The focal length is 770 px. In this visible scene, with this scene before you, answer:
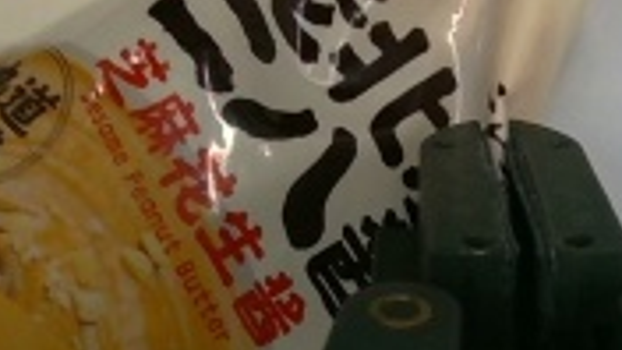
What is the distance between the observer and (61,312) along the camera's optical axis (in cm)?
10.2

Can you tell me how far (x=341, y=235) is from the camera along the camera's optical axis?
10.5 centimetres

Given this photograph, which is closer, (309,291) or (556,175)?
(556,175)

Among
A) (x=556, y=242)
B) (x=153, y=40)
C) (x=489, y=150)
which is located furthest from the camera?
(x=153, y=40)

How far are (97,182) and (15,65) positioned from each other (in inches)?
0.95

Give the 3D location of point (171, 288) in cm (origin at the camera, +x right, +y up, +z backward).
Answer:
(-1.7, -1.4, -10.3)

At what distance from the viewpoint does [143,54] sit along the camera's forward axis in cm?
11.2

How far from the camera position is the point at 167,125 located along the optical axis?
10.8cm

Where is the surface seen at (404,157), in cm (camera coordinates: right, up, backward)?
(1.4, 0.3, -10.9)

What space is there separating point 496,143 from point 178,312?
0.046m

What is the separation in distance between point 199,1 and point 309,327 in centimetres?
5.0

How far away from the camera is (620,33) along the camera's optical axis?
0.384 feet

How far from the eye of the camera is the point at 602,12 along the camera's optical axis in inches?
4.66

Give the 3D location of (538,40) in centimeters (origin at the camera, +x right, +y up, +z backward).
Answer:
(3.0, 1.8, -9.8)

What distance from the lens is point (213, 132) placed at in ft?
0.353

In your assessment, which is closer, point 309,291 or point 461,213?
point 461,213

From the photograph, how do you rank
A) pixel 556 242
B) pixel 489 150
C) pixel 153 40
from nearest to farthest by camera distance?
pixel 556 242 → pixel 489 150 → pixel 153 40

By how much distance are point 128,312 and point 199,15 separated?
43mm

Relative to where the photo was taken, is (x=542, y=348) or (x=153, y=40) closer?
(x=542, y=348)

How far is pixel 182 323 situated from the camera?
0.102 m

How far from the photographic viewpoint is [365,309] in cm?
7.0

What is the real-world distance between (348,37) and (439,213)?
43 mm
